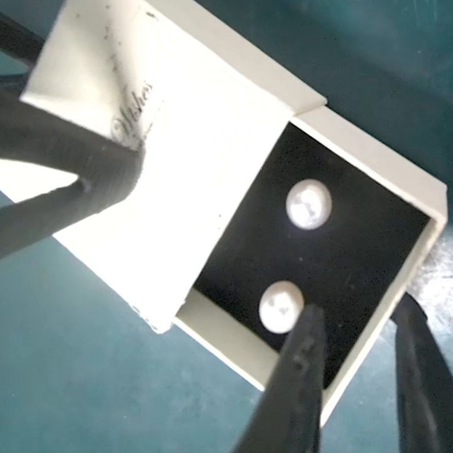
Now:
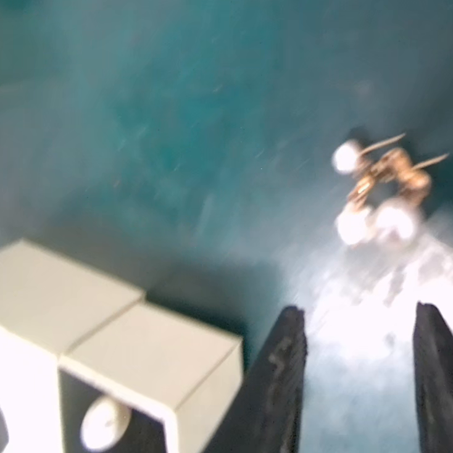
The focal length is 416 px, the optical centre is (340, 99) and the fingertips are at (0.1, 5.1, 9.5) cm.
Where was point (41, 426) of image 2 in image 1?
[221, 181]
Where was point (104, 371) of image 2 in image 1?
[346, 149]
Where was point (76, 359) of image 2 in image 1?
[309, 125]
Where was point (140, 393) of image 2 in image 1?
[397, 186]
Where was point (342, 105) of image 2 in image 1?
out of view
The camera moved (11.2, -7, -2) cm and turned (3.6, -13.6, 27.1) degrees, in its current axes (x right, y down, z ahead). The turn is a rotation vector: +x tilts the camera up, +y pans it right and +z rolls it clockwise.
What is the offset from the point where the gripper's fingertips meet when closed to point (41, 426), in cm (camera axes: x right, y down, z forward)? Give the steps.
In image 1: (221, 181)
Lens distortion: small
Without the rotation = (221, 181) rotated by (-3.6, 13.6, -27.1) degrees = (374, 227)
Parallax in x = 374 - 41 = 333 px
Pixels from centre = 374 - 340 = 34 px
Depth = (focal length * move right - pixels from centre * move ahead) / parallax = (416 * 11.2 - 34 * (-2)) / 333 = (4659.2 - (-68)) / 333 = 4727.2 / 333 = 14.2 cm
Right of the camera ~ -10.3 cm
Down from the camera ~ 10.5 cm
Offset = (right, down, depth) - fingertips = (-10.3, 10.5, 14.2) - (0.1, 5.1, 9.5) = (-10.4, 5.4, 4.7) cm
Between the fingers? no
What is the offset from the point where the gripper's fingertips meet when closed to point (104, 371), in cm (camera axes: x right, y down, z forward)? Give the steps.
In image 1: (346, 149)
Lens distortion: small
Without the rotation = (346, 149) rotated by (-3.6, 13.6, -27.1) degrees = (474, 145)
Parallax in x = 474 - 104 = 370 px
Pixels from centre = 474 - 340 = 134 px
Depth = (focal length * move right - pixels from centre * move ahead) / parallax = (416 * 11.2 - 134 * (-2)) / 370 = (4659.2 - (-268)) / 370 = 4927.2 / 370 = 13.3 cm
Right of the camera ~ -7.6 cm
Down from the camera ~ 8.1 cm
Offset = (right, down, depth) - fingertips = (-7.6, 8.1, 13.3) - (0.1, 5.1, 9.5) = (-7.7, 3.0, 3.8) cm
Between the fingers? no
